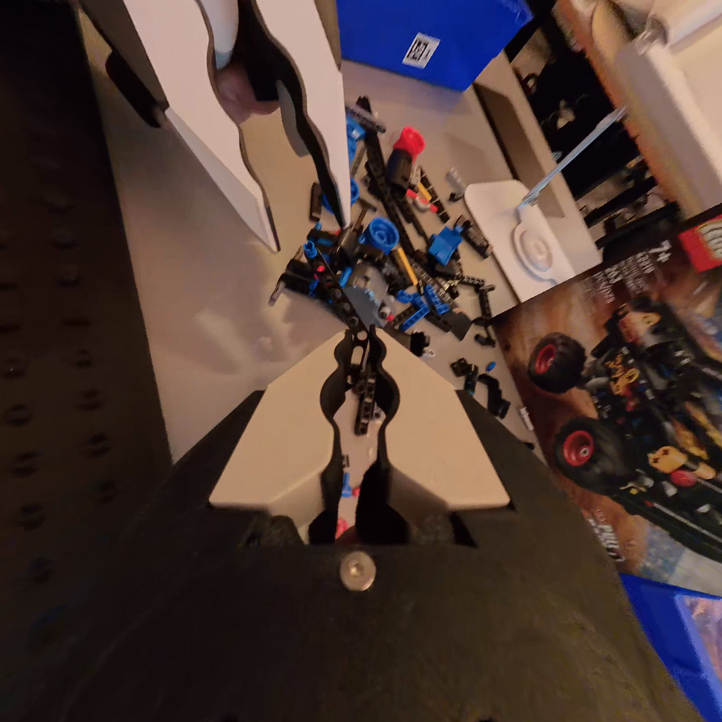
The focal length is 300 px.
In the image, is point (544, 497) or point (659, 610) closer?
point (544, 497)

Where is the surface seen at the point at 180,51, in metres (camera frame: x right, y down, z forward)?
(-0.069, -0.118, 0.115)

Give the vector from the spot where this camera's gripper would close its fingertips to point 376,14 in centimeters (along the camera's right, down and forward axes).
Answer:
(1.6, -34.7, 16.4)

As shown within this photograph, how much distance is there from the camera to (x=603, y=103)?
4.463 feet

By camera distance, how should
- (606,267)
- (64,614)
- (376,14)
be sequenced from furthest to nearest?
(376,14)
(606,267)
(64,614)

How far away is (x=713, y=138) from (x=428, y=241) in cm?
23.1

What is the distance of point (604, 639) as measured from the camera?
45 mm

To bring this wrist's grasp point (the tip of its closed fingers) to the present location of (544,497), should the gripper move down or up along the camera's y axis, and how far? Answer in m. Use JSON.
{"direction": "down", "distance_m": 0.044}

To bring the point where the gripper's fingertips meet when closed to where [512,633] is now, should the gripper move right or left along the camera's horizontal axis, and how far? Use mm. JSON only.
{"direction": "right", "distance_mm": 21}

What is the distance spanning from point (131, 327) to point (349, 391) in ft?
0.46

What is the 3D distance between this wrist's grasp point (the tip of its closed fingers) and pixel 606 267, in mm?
225

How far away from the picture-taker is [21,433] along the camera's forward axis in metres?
0.13

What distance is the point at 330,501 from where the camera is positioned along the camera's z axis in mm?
77

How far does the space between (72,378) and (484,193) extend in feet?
1.53

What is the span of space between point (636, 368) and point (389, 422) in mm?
260

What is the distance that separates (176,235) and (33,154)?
72 mm

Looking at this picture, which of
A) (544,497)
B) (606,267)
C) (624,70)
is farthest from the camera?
(624,70)

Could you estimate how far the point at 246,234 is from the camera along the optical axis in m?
0.23

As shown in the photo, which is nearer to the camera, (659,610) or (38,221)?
(38,221)

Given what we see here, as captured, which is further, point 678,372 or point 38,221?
point 678,372

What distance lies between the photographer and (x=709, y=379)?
206 mm

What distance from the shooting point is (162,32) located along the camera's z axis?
0.369 ft

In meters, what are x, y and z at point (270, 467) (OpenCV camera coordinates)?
(-0.021, 0.025, 0.071)

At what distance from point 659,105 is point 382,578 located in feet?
1.34

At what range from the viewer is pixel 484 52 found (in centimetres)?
41.3

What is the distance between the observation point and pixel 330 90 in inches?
5.45

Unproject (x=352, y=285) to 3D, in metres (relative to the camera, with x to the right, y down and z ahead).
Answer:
(-0.006, -0.052, 0.206)
